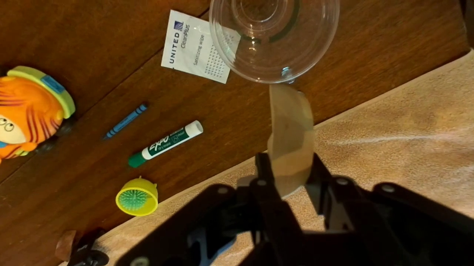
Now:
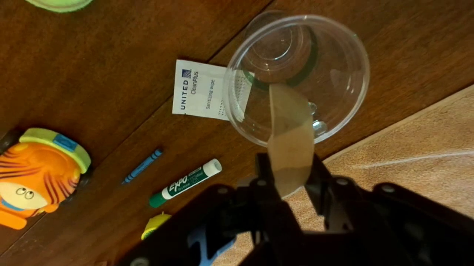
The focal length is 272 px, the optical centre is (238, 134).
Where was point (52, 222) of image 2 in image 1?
[25, 178]
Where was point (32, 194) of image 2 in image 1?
[12, 126]
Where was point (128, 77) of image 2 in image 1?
[123, 23]
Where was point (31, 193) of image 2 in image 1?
[11, 125]
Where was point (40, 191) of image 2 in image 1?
[21, 125]
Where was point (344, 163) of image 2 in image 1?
[319, 138]
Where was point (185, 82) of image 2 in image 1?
[176, 34]
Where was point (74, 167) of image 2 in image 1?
[58, 108]
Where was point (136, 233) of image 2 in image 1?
[110, 199]
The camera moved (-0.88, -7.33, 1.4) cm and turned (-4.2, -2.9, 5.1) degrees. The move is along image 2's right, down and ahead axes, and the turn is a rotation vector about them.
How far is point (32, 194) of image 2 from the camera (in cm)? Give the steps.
Match in image 1: (12, 126)
Lens distortion: small
Corrected for the turn = (12, 126) rotated by (4.2, 2.9, -5.1) degrees = (33, 126)
Shift in y = 126 - 194 = -68 px
Pixels from centre = 126 - 134 = -8 px
Depth = (focal length × move down - pixels from centre × move ahead) / shift = (272 × (-7.33) - (-8) × 1.4) / (-68) = (-1993.76 - (-11.2)) / (-68) = -1982.56 / (-68) = 29.2 cm
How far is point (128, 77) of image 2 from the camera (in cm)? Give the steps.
Match in image 1: (123, 23)
Lens distortion: small
Corrected for the turn = (123, 23) rotated by (4.2, 2.9, -5.1) degrees = (125, 12)
Shift in y = 12 - 77 = -65 px
Pixels from centre = 12 - 134 = -122 px
Depth = (focal length × move down - pixels from centre × move ahead) / shift = (272 × (-7.33) - (-122) × 1.4) / (-65) = (-1993.76 - (-170.8)) / (-65) = -1822.96 / (-65) = 28.0 cm
